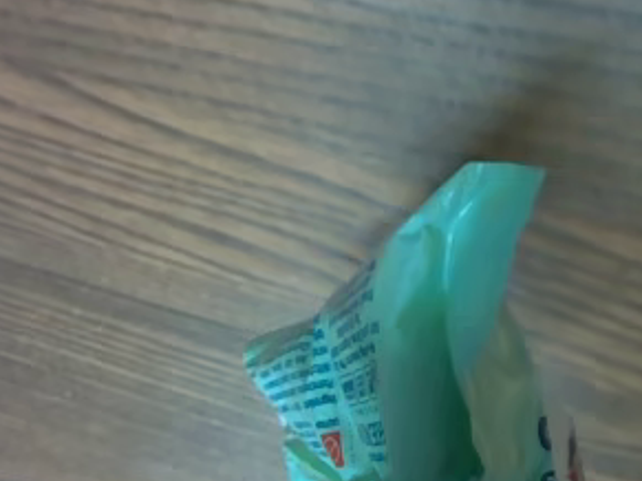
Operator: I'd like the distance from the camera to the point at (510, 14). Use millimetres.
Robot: 206
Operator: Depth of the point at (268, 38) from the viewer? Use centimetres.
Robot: 23.0
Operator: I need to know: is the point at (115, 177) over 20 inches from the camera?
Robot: No.
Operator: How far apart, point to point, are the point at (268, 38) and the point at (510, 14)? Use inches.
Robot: 2.9
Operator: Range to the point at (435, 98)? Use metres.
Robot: 0.220
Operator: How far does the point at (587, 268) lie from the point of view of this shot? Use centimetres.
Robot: 22.2
